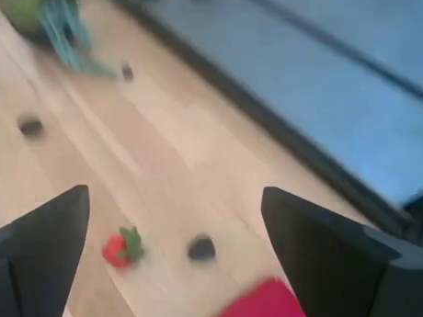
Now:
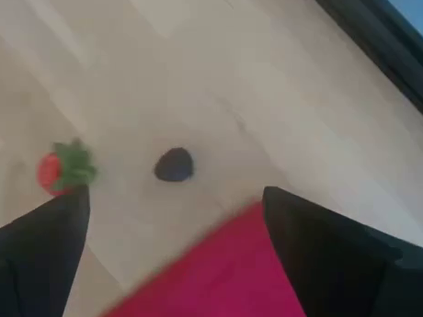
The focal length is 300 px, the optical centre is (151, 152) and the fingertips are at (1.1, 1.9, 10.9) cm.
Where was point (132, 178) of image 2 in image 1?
[171, 257]
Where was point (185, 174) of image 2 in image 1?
[210, 255]
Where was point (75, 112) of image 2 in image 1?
[132, 208]
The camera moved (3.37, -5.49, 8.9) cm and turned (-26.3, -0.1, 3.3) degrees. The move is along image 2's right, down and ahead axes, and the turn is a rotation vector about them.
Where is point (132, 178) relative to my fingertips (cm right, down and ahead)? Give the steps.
Match in image 1: (171, 257)
Lens distortion: small
With the camera's turn undone = (171, 257) rotated by (26.3, 0.1, -3.3) degrees = (172, 114)
Shift in y = 114 - 178 = -64 px
Pixels from centre = 114 - 152 = -38 px
Depth = (focal length * move down - pixels from centre * move ahead) / shift = (300 * (-5.49) - (-38) * 8.9) / (-64) = (-1647 - (-338.2)) / (-64) = -1308.8 / (-64) = 20.4 cm
Right of the camera = (x - centre x) * depth / focal length = (132 - 151) * 20.4 / 300 = -1.3 cm
Down from the camera = (y - centre y) * depth / focal length = (178 - 152) * 20.4 / 300 = 1.8 cm
Offset = (right, down, depth) - fingertips = (-1.3, 1.8, 20.4) - (1.1, 1.9, 10.9) = (-2.4, -0.1, 9.5) cm
Would closing now pinch that exact spot? no
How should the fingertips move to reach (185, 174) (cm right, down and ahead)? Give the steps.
Match in image 1: (210, 255)
Lens distortion: small
With the camera's turn undone = (210, 255) rotated by (26.3, 0.1, -3.3) degrees = (210, 110)
Shift in y = 110 - 174 = -64 px
Pixels from centre = 110 - 152 = -42 px
Depth = (focal length * move down - pixels from centre * move ahead) / shift = (300 * (-5.49) - (-42) * 8.9) / (-64) = (-1647 - (-373.8)) / (-64) = -1273.2 / (-64) = 19.9 cm
Right of the camera = (x - centre x) * depth / focal length = (185 - 151) * 19.9 / 300 = 2.3 cm
Down from the camera = (y - centre y) * depth / focal length = (174 - 152) * 19.9 / 300 = 1.5 cm
Offset = (right, down, depth) - fingertips = (2.3, 1.5, 19.9) - (1.1, 1.9, 10.9) = (1.2, -0.4, 9.0) cm
Would closing now pinch that exact spot? no
